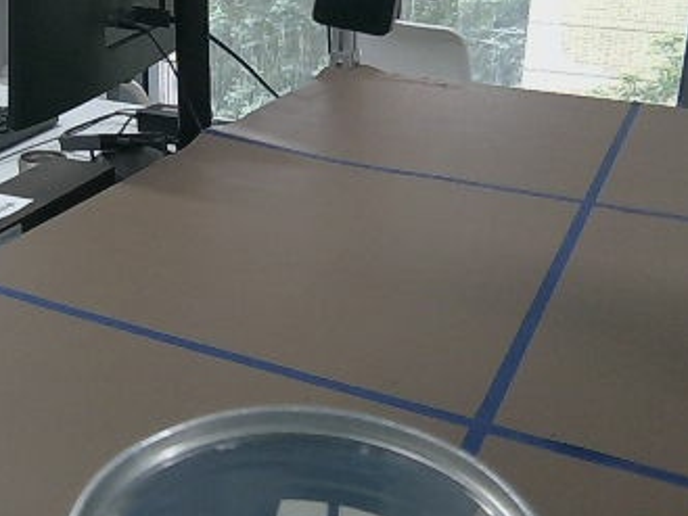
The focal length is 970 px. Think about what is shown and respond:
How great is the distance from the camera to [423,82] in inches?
51.41

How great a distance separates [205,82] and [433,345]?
60.8 centimetres

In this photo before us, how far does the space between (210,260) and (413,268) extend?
156 mm

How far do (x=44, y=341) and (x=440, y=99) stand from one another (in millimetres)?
732

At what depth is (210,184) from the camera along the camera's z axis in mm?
905

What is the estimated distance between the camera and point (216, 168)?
3.115ft

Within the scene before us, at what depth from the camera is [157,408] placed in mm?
561

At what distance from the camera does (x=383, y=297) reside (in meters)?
0.71

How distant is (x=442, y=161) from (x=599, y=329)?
0.35m

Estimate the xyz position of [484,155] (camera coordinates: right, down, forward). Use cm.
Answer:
(14.3, -10.7, 102.5)

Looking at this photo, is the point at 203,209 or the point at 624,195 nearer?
the point at 203,209

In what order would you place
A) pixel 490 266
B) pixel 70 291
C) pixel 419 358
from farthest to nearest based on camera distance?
pixel 490 266 > pixel 70 291 > pixel 419 358

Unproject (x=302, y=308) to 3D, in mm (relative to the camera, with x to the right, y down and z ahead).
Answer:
(-30, 35, 686)

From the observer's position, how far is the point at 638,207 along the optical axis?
0.91 m

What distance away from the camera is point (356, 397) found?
588 millimetres

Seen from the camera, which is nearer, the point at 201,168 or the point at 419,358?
the point at 419,358

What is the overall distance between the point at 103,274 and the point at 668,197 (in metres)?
0.53

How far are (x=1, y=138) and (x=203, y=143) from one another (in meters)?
0.40

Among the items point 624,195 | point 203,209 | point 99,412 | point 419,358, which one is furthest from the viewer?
point 624,195

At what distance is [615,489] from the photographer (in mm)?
527

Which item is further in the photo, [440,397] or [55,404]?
[440,397]

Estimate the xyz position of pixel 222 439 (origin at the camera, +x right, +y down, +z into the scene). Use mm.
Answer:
(-21, 32, 173)

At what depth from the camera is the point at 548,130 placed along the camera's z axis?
44.29 inches
